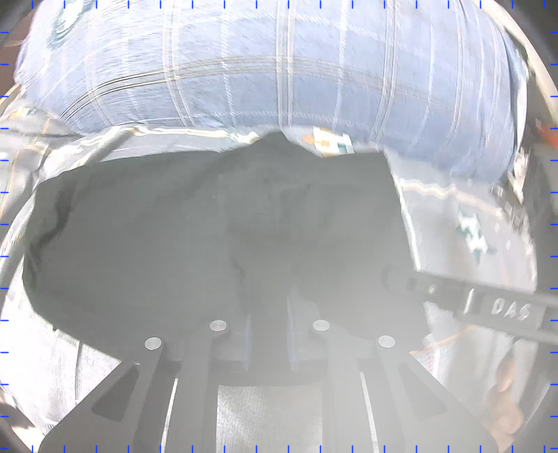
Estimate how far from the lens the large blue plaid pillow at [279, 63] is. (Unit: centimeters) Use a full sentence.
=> From where the picture was taken, the large blue plaid pillow at [279, 63] is about 22.6cm away.
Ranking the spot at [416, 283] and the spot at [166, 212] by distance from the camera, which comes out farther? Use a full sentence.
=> As for the spot at [416, 283] and the spot at [166, 212], the farther away is the spot at [166, 212].
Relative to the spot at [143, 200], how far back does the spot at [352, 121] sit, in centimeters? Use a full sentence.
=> Taking the spot at [143, 200] as the reference, the spot at [352, 121] is farther away by 12.6cm.
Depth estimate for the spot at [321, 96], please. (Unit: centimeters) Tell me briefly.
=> The camera is separated from the spot at [321, 96] by 26.0cm.
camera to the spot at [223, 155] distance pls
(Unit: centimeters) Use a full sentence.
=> The distance from the camera to the spot at [223, 155] is 19.2cm.
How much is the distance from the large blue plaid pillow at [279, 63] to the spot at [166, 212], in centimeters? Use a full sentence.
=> As the crow flies, the large blue plaid pillow at [279, 63] to the spot at [166, 212] is 23.9cm.
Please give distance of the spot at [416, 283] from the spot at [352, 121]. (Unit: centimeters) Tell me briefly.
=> The spot at [416, 283] and the spot at [352, 121] are 27.0cm apart.
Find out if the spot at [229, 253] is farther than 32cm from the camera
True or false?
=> False
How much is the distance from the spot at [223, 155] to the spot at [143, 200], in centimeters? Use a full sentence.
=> A string stretched from the spot at [223, 155] to the spot at [143, 200] would measure 8.4cm.
